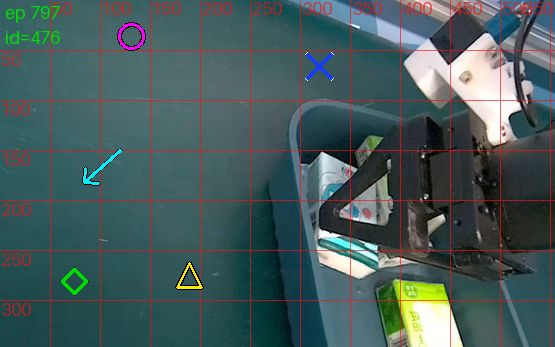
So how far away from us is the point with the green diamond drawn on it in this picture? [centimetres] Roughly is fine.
24

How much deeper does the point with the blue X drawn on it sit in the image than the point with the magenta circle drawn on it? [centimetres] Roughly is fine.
9

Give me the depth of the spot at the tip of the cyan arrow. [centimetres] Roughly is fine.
28

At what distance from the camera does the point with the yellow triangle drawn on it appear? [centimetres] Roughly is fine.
28

